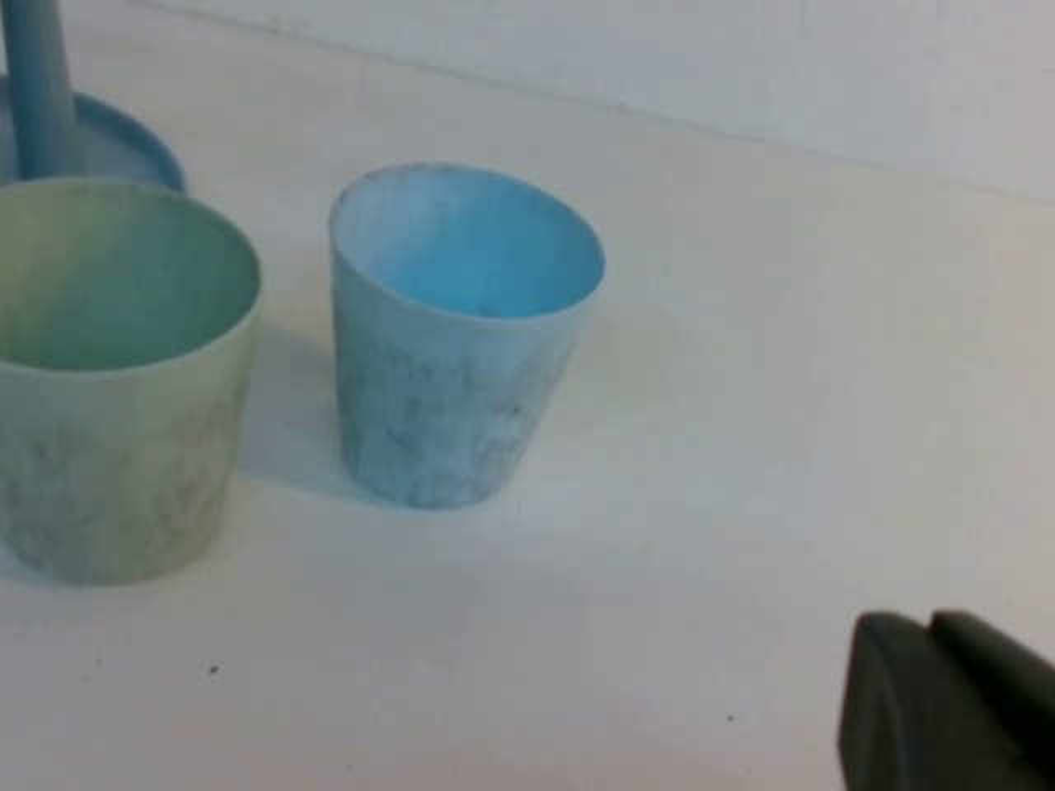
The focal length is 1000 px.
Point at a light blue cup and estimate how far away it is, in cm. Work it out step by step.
Location: (467, 272)
Edges: (463, 166), (478, 500)
Size in the image = √((478 - 463)² + (500 - 166)²) = 334 px
True size ≈ 10.6 cm
Distance from the camera = focal length × true size / size in the image = 1000 × 10.6 / 334 = 31.7 cm
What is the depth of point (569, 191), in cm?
49.8
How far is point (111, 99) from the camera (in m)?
0.47
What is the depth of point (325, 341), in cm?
37.4
